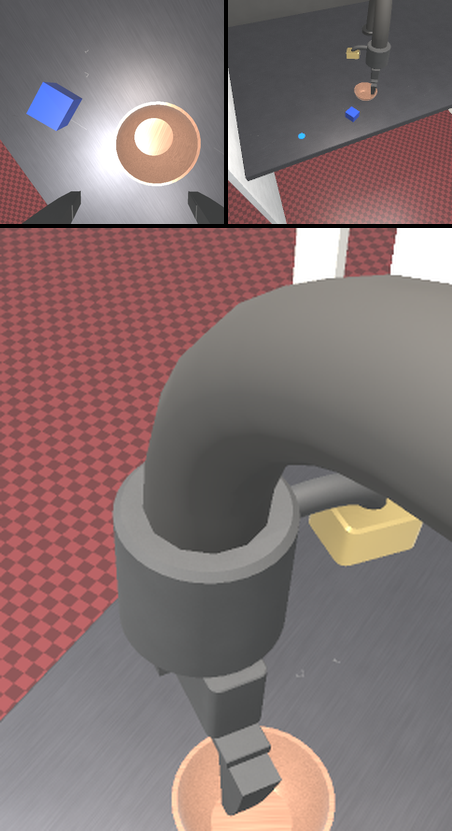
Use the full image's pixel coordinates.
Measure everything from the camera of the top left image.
How far off is the block located at (54, 105) from whoever took this picture (inches)? No need to be exact. -> 7 in
What's the camera's distance to the bowl located at (156, 144) (inches)? No need to be exact. -> 8 in
Please tell me whether the point at (191, 6) or the point at (20, 207) is farther from the camera. -> the point at (20, 207)
Please report the distance between the lens and the point at (42, 91). I need it in inches. No need to be exact. -> 7 in
Seen from the camera, which is farther off, the point at (71, 31) or the point at (15, 215)? -> the point at (15, 215)
